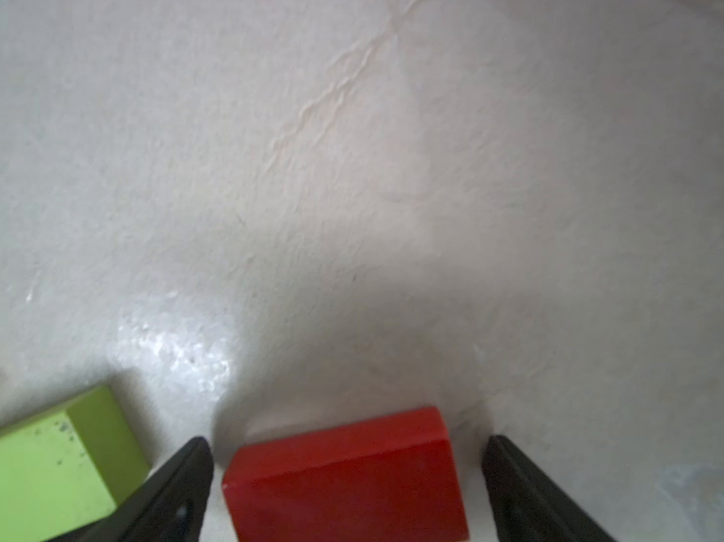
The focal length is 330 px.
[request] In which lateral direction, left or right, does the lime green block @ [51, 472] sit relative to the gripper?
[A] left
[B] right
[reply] [A]
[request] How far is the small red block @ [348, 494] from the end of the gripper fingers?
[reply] 1.0 cm
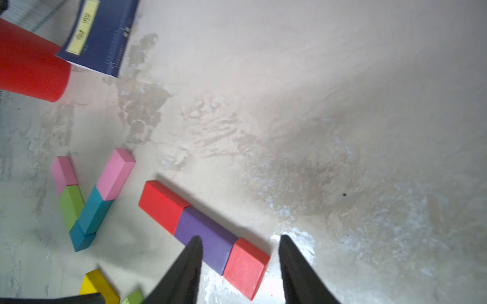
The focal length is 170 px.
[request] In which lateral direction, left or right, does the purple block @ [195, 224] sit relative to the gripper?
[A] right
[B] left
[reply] [B]
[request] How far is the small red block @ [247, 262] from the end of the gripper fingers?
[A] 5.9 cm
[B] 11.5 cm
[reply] [A]
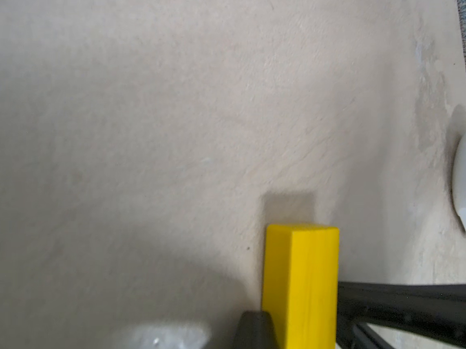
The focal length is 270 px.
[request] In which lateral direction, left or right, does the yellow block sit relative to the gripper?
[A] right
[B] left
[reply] [A]
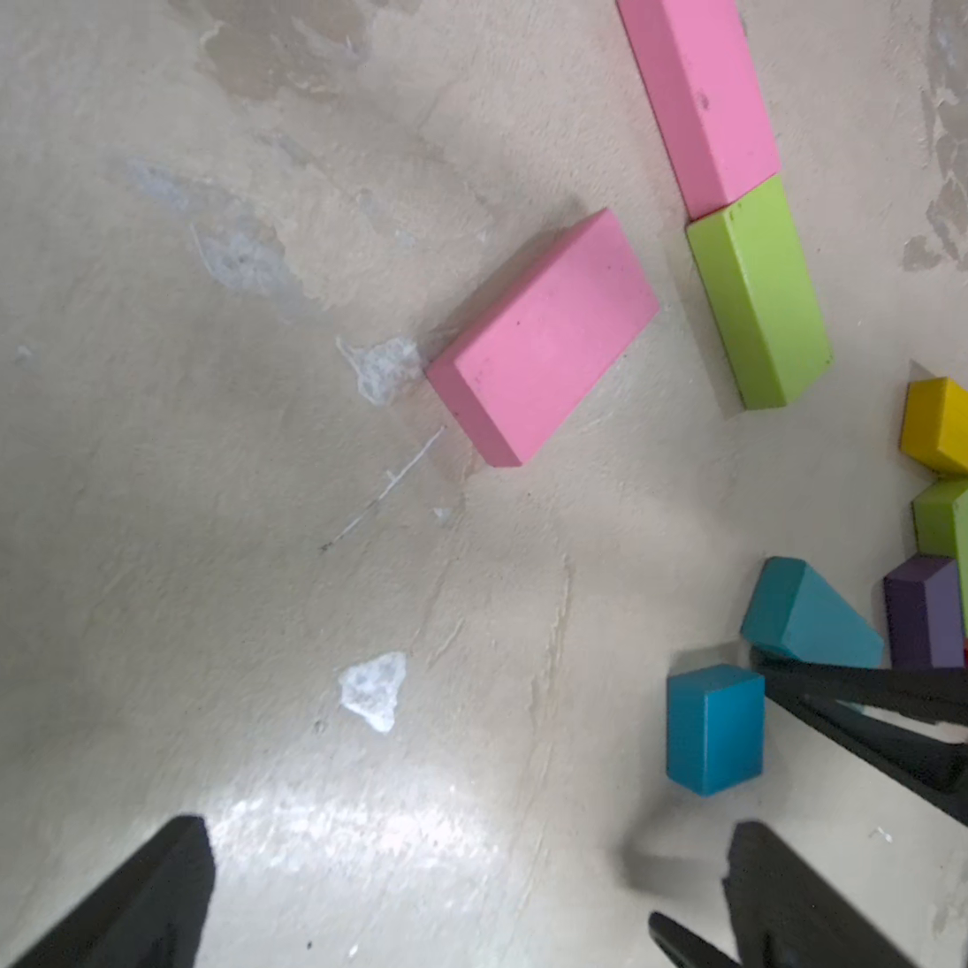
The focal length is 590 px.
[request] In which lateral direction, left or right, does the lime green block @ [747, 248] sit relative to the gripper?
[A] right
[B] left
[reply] [A]
